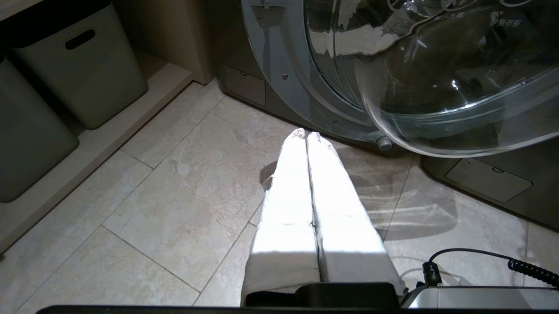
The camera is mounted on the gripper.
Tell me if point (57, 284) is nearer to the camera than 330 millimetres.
no
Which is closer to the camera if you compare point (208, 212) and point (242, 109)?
point (208, 212)
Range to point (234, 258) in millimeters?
719 millimetres
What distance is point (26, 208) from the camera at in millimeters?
758 millimetres
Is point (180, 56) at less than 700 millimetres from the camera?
no
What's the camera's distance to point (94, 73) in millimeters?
782 millimetres
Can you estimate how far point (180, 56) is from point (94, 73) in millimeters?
292 millimetres
